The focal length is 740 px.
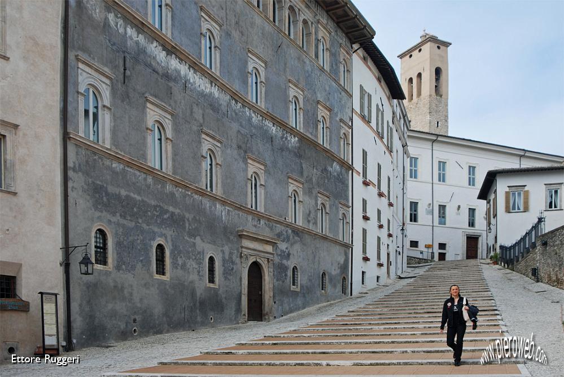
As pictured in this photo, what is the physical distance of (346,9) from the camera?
1336 inches

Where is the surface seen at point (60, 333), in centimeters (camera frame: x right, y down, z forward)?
(-479, 314, 1603)

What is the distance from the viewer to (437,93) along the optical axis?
74625 millimetres

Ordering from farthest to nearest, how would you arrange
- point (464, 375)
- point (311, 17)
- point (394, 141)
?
point (394, 141) > point (311, 17) > point (464, 375)

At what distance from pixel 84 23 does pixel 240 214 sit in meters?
9.32

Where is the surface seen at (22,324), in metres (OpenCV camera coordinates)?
(-5.30, 2.79, 15.18)

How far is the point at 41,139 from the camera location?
16.1m

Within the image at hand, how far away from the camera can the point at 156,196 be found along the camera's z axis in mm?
20156

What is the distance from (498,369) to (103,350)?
882cm

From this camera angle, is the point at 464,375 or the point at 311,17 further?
the point at 311,17

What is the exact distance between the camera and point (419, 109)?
75312mm

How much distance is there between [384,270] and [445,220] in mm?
23717

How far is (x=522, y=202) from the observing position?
1693 inches

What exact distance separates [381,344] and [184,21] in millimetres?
11483

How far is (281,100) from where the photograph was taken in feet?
94.3

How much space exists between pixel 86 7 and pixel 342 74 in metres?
19.4

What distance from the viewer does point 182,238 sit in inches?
842

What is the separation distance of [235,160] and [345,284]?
1171 centimetres

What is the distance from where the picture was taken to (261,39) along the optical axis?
2748cm

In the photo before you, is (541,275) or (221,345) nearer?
(221,345)

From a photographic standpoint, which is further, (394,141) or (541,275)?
(394,141)

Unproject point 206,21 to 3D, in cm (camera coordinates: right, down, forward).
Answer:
(-241, -537, 2380)

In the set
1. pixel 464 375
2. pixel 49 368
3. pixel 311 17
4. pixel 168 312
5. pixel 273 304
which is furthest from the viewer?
pixel 311 17
